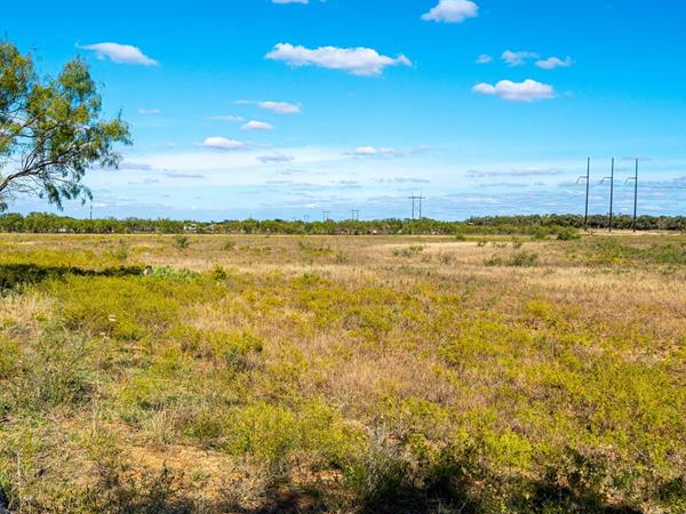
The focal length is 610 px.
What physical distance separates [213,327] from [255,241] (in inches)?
2009

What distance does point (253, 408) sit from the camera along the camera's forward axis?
764 cm

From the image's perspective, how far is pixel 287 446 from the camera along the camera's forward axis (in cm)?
667

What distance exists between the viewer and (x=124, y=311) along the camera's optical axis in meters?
13.9

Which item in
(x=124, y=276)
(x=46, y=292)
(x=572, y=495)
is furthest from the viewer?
(x=124, y=276)

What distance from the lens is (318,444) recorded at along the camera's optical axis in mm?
6690

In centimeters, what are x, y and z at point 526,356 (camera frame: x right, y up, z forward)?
(335, -183, 1146)

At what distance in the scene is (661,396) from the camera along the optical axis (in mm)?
8900

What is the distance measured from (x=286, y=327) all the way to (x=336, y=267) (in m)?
16.0

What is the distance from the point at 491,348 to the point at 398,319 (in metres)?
3.35

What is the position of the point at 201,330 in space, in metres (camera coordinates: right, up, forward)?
(-2.86, -1.49, 12.34)

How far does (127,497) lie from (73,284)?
13.7 m

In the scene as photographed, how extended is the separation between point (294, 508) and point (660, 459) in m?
4.02

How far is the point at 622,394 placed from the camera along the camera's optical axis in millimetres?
8950

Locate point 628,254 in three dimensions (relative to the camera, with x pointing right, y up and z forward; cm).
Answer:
(1842, 19, 4055)

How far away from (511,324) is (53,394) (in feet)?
33.3

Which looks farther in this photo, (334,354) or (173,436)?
(334,354)

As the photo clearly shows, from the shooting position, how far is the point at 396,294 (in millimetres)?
18795

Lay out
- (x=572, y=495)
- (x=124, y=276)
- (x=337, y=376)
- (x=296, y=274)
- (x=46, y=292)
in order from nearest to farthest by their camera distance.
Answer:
(x=572, y=495) → (x=337, y=376) → (x=46, y=292) → (x=124, y=276) → (x=296, y=274)

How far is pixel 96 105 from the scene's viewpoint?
18.5 meters

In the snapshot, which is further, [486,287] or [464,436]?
[486,287]

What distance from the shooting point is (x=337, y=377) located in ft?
31.0

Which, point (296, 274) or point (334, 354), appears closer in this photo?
point (334, 354)
